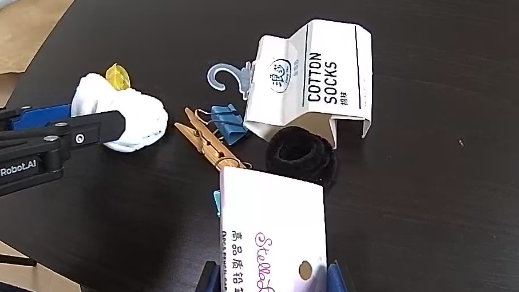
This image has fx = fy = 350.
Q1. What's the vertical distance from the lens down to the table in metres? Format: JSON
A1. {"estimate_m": 0.17}

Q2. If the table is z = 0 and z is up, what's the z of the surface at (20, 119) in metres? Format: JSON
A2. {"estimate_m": 0.06}

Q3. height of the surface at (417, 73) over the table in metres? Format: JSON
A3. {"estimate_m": 0.00}

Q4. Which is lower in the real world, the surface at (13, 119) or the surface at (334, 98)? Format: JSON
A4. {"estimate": "surface at (334, 98)"}

